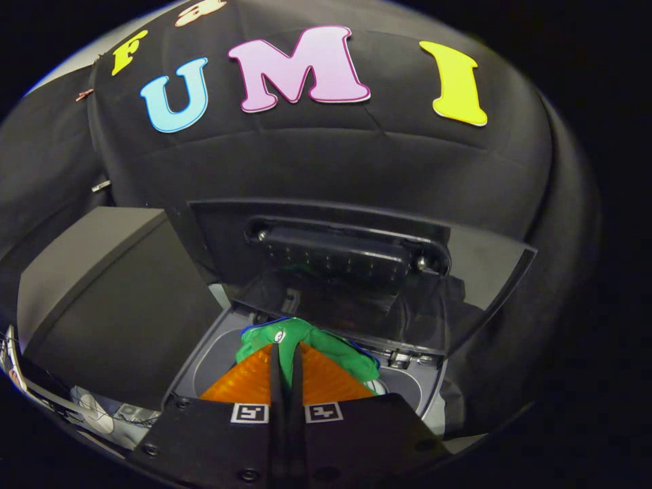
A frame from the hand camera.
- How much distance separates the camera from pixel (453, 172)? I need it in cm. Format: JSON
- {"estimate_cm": 54.1}
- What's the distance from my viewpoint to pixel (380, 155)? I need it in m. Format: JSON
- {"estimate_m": 0.564}
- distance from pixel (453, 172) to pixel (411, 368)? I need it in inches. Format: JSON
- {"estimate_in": 22.7}
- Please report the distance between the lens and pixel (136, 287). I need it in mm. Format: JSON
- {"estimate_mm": 209}
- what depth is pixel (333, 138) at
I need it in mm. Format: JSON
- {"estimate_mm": 557}
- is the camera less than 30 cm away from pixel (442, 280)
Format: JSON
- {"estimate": true}
